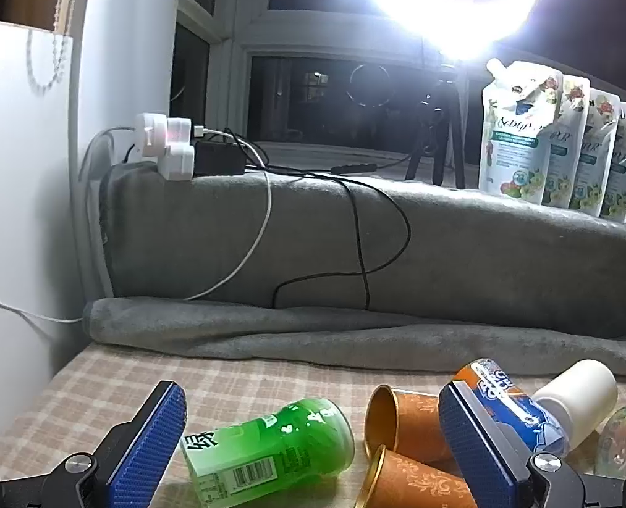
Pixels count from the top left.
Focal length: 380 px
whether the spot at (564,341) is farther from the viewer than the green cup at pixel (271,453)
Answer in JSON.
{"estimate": true}
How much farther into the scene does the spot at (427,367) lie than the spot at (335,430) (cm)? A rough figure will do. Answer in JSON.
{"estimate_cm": 16}
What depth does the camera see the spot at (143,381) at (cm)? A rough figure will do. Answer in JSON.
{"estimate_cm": 36}
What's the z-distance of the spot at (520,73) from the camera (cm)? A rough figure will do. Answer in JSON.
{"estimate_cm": 47}
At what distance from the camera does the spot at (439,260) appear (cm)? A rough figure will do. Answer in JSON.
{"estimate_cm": 42}
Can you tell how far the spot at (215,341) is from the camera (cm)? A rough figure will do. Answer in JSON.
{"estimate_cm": 41}
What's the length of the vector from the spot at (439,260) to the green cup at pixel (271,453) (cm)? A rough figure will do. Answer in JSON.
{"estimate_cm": 29}
